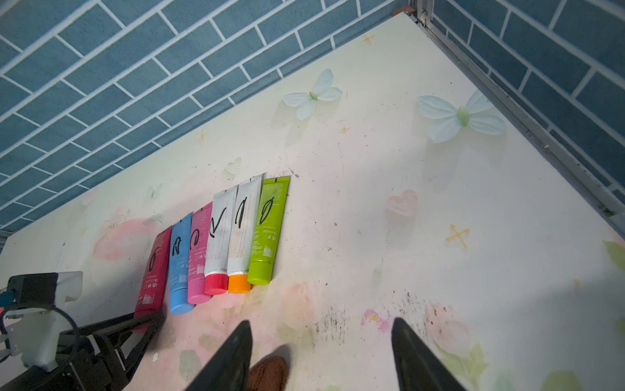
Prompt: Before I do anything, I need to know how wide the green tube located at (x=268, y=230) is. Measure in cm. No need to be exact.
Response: Probably around 4 cm.

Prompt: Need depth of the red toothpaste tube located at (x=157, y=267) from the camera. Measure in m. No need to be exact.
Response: Looks like 0.35 m.

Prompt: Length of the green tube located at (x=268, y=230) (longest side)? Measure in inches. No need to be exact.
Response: 6 in end to end.

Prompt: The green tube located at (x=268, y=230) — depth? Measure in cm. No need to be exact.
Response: Close to 31 cm.

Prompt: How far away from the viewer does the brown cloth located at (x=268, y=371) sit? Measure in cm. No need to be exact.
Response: 25 cm, roughly.

